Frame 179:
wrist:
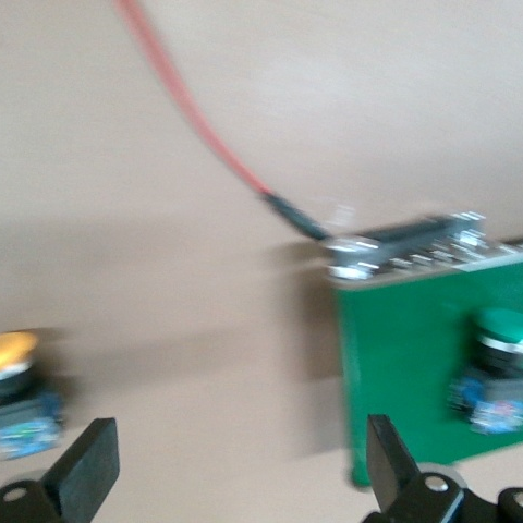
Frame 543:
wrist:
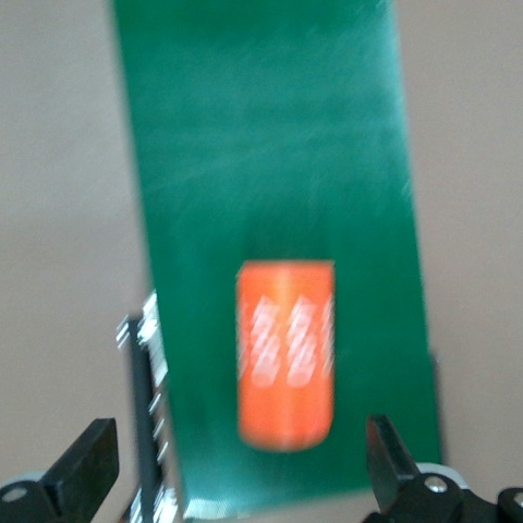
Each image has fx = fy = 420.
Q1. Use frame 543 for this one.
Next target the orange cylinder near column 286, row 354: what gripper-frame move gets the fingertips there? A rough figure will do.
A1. For the jaws to reach the orange cylinder near column 286, row 354, they need to travel 0.02 m right, 0.02 m up and 0.03 m forward.

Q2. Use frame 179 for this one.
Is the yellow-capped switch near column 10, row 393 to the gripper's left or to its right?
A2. Measured against the claw, the yellow-capped switch near column 10, row 393 lies left.

